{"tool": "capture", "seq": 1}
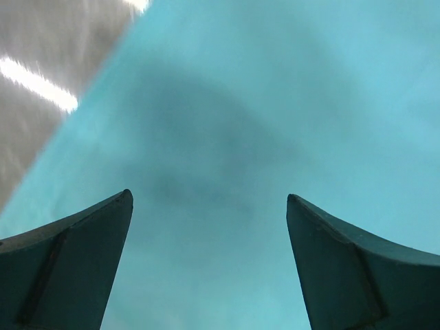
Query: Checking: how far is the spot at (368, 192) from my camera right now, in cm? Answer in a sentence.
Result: In this image, the depth of the spot at (368, 192) is roughly 27.3 cm.
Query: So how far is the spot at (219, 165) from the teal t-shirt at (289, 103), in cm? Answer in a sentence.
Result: The distance of the spot at (219, 165) from the teal t-shirt at (289, 103) is about 7.4 cm.
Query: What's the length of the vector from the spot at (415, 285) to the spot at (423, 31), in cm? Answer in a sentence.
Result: The segment joining the spot at (415, 285) and the spot at (423, 31) has a length of 24.6 cm.
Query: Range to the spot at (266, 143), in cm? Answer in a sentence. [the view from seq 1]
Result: The camera is separated from the spot at (266, 143) by 22.1 cm.
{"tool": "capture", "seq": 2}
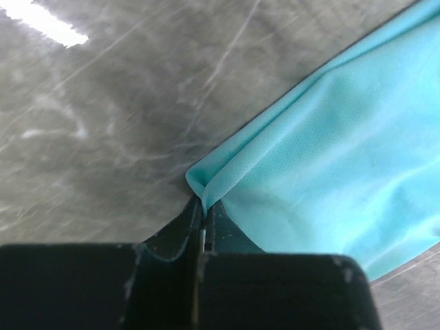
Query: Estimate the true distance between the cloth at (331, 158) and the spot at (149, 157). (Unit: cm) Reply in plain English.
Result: Straight-line distance, the cloth at (331, 158) to the spot at (149, 157): 10.3 cm.
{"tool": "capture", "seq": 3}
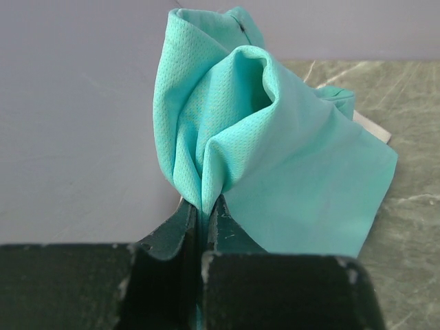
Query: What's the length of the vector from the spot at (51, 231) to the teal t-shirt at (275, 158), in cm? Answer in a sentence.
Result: Measured point to point, the spot at (51, 231) and the teal t-shirt at (275, 158) are 27.6 cm apart.
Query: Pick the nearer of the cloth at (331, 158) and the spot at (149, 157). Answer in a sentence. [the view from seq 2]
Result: Between the cloth at (331, 158) and the spot at (149, 157), the one that comes first in depth is the spot at (149, 157).
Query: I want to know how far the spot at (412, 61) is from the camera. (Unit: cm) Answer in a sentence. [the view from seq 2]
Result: The range from the camera to the spot at (412, 61) is 13.3 cm.
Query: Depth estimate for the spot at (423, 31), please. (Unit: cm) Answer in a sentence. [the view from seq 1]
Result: The spot at (423, 31) sits 21.6 cm from the camera.
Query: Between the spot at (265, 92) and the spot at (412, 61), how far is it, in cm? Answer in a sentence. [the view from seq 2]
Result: Taking depth into account, the spot at (412, 61) and the spot at (265, 92) are 7.7 cm apart.
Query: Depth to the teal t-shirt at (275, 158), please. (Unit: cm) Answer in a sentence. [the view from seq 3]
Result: The camera's distance to the teal t-shirt at (275, 158) comes out to 15.0 cm.
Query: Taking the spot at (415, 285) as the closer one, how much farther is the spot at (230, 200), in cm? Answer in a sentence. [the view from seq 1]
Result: Measured from the camera, the spot at (230, 200) sits behind the spot at (415, 285) by 18.3 cm.
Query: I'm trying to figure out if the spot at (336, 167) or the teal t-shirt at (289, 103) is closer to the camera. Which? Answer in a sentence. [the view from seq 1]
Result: Out of the spot at (336, 167) and the teal t-shirt at (289, 103), closest to the camera is the teal t-shirt at (289, 103).
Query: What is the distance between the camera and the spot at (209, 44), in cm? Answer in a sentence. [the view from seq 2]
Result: The spot at (209, 44) has a depth from the camera of 10.9 cm.
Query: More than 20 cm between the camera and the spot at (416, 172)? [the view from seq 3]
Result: Yep.
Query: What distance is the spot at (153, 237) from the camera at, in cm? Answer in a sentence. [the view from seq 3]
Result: The estimated depth of the spot at (153, 237) from the camera is 8.5 cm.
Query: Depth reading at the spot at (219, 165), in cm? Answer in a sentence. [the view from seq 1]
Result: In camera coordinates, the spot at (219, 165) has a depth of 21.9 cm.
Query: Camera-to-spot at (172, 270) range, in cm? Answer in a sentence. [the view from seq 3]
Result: The photo places the spot at (172, 270) at a depth of 4.5 cm.
